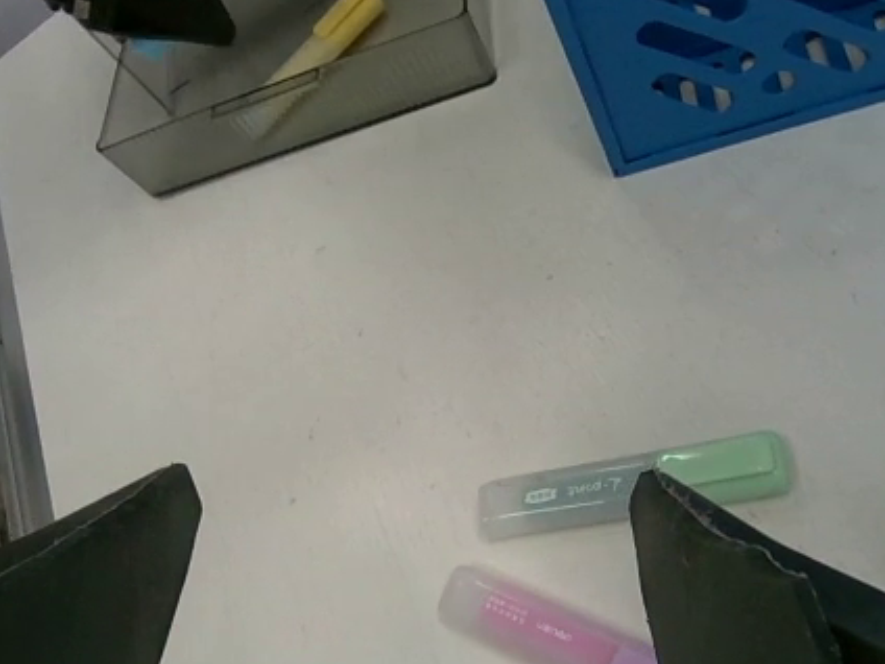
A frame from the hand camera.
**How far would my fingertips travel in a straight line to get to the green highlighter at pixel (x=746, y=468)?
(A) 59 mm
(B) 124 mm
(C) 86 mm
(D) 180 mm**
(D) 180 mm

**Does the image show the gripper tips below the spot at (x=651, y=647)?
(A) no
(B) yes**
(A) no

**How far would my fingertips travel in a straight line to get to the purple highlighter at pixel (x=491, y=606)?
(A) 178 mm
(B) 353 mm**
(A) 178 mm

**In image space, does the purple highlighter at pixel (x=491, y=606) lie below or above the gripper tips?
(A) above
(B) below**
(B) below

